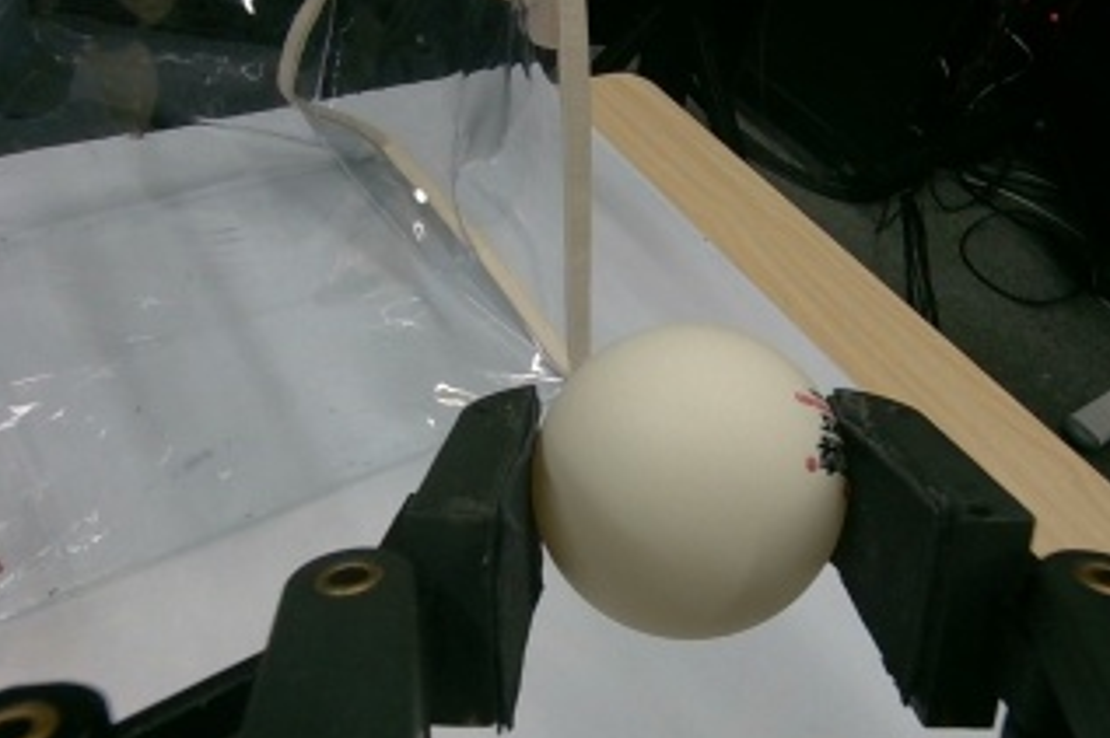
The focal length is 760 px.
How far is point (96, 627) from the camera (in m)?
0.25
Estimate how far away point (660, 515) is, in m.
0.08
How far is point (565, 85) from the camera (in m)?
0.25
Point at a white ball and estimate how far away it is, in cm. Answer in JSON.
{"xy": [688, 484], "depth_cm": 8.3}
